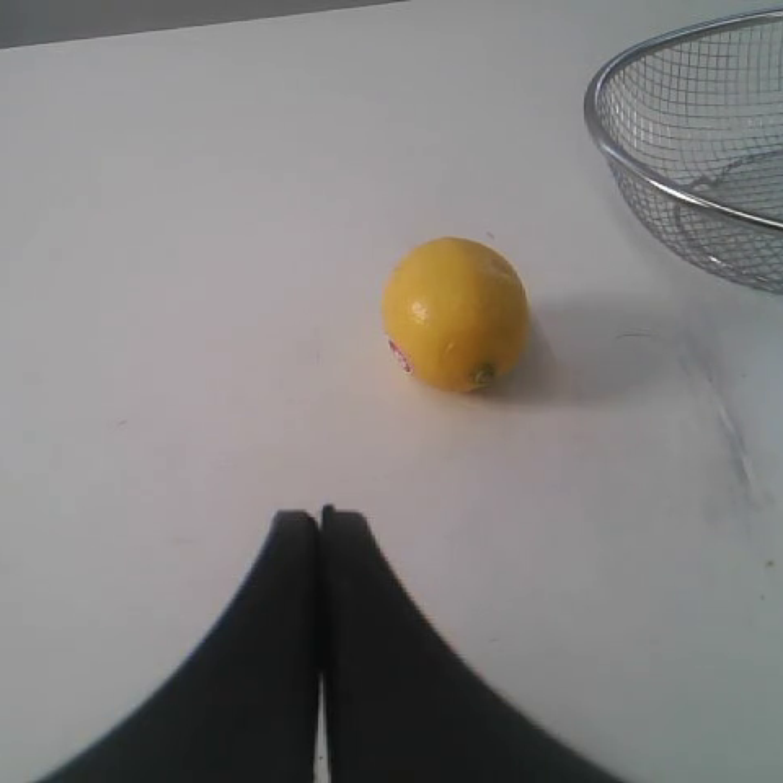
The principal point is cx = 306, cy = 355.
Estimate the offset from the camera to the lemon in cm, expressed along x right, y up, z backward. (5.4, 1.3, -28.8)
